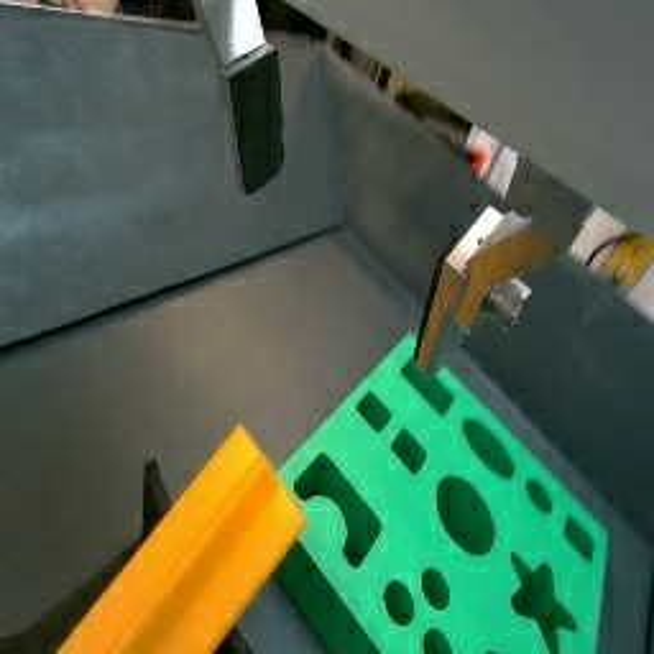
What distance separates pixel 402,583 from the camera?
Options: 66 mm | 169 mm | 271 mm | 105 mm
271 mm

I'm trying to tell which is farther from the camera, pixel 164,210 or pixel 553,619.
Options: pixel 553,619 | pixel 164,210
pixel 164,210

For this image, determine the depth of pixel 601,305.
Options: 447 mm | 269 mm
447 mm

